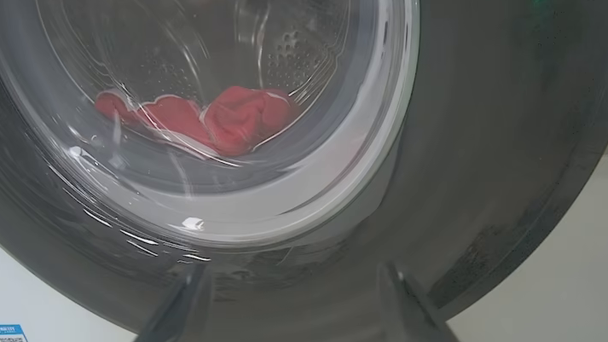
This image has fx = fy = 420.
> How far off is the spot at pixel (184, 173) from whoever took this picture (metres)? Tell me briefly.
Looking through the camera, the spot at pixel (184, 173) is about 0.451 m away.
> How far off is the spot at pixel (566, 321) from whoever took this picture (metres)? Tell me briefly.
Looking through the camera, the spot at pixel (566, 321) is about 0.747 m away.
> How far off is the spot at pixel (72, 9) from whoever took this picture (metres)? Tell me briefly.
Looking through the camera, the spot at pixel (72, 9) is about 0.391 m away.
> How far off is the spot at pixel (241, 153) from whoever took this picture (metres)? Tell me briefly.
Looking through the camera, the spot at pixel (241, 153) is about 0.476 m away.
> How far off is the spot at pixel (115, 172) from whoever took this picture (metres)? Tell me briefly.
Looking through the camera, the spot at pixel (115, 172) is about 0.402 m away.
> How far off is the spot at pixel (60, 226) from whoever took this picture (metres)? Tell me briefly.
Looking through the camera, the spot at pixel (60, 226) is about 0.375 m away.
